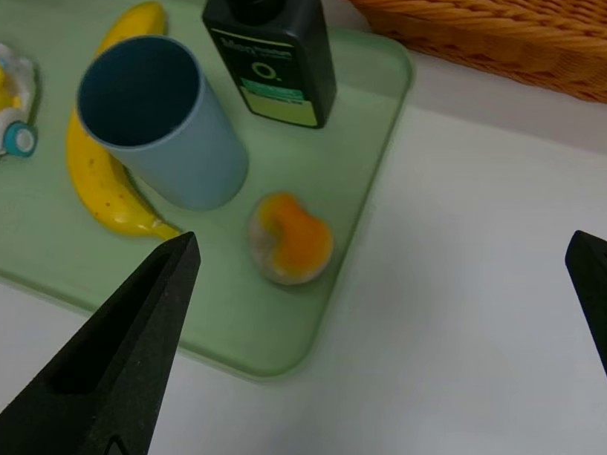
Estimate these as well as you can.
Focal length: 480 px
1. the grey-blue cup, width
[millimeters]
Roughly 64 millimeters.
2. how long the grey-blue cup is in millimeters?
Approximately 111 millimeters.
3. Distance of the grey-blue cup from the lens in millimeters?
It's 319 millimeters away.
